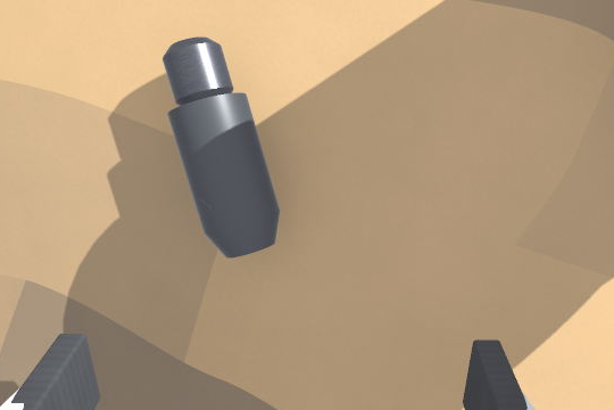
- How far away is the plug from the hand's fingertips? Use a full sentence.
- Right now, the plug is 5.1 centimetres from the gripper tips.
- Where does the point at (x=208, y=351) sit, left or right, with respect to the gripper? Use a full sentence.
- In the photo, the point at (x=208, y=351) is found to the left of the gripper.
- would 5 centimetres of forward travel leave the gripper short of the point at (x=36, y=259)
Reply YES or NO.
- NO
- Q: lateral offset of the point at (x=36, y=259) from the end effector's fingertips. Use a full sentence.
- The lateral shift required before the jaws line up with the point at (x=36, y=259) is 6.5 centimetres left.
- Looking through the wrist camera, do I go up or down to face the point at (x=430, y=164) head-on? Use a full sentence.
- To point right at the point at (x=430, y=164), the image-frame shift for the gripper is up.
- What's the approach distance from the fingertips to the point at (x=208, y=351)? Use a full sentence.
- For the fingertips to be even with the point at (x=208, y=351), the arm must advance 1.6 centimetres.
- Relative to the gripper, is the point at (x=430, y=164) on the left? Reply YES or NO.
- NO
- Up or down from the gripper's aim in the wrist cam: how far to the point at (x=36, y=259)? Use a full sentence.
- The gripper-frame vertical offset from the gripper line to the point at (x=36, y=259) comes out to 1.3 centimetres up.
